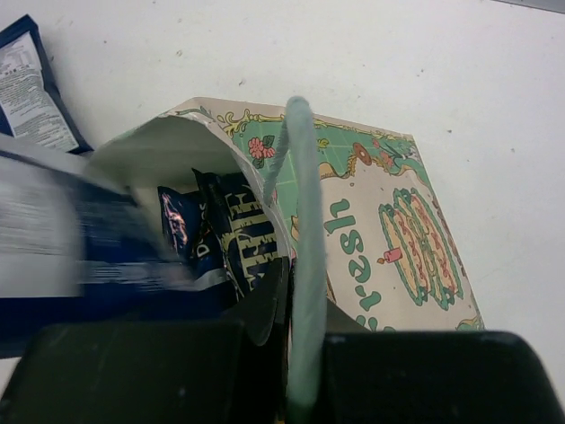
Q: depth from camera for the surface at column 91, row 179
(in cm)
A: About 20.6 cm.
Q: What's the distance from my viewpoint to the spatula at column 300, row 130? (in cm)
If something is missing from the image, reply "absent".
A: absent
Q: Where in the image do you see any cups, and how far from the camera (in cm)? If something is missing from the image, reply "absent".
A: absent
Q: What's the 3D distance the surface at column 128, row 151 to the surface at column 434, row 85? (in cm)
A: About 36.9 cm.
